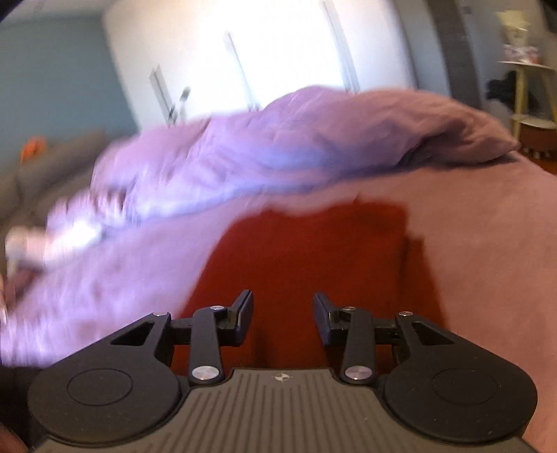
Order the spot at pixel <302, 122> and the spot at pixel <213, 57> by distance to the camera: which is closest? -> the spot at pixel <302, 122>
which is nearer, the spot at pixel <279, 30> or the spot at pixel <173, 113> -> the spot at pixel <279, 30>
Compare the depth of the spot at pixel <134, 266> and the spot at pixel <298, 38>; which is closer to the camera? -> the spot at pixel <134, 266>
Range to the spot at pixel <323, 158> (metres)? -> 0.50 meters
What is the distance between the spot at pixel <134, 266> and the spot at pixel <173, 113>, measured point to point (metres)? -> 2.13 meters
